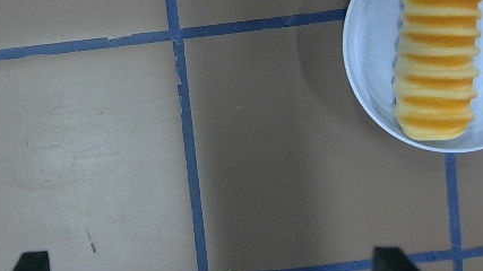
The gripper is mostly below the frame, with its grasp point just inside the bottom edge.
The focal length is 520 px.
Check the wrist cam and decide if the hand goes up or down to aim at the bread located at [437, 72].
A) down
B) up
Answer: B
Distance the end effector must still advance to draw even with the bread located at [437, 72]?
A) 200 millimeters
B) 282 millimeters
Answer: B
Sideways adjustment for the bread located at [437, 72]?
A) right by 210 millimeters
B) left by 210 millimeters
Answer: A
